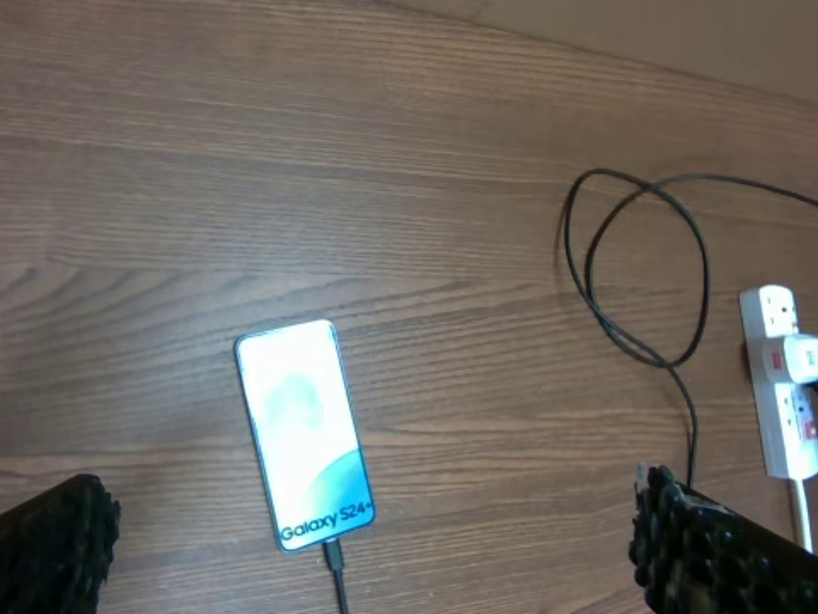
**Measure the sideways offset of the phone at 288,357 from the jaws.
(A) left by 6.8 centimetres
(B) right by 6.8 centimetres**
A

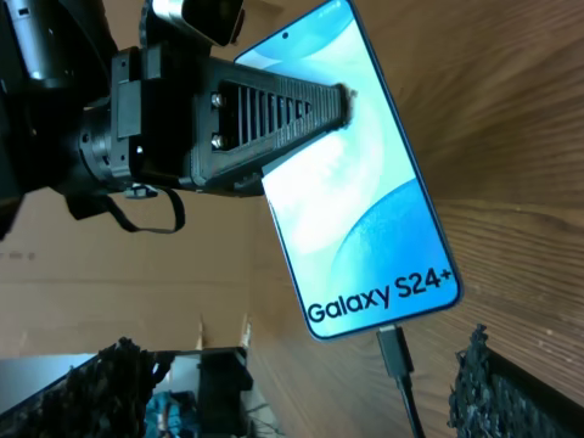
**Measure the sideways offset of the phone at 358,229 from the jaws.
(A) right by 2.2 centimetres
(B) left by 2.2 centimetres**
A

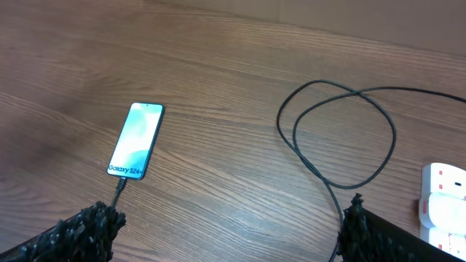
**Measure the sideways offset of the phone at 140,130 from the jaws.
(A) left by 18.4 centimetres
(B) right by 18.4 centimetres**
A

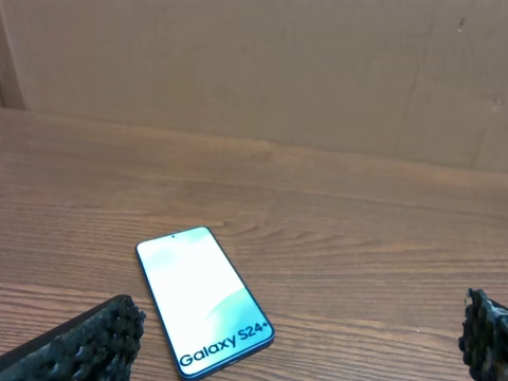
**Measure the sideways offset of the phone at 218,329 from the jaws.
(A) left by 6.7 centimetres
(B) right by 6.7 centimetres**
A

